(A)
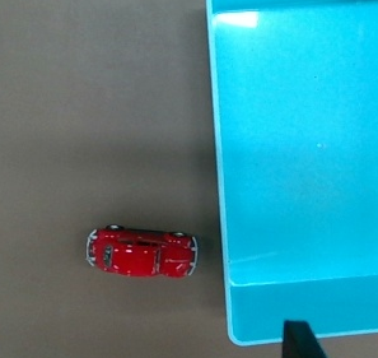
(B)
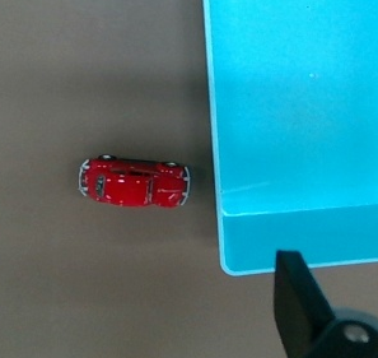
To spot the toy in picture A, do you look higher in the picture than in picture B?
No.
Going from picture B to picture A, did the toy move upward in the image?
No.
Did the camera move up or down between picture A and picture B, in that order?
Down.
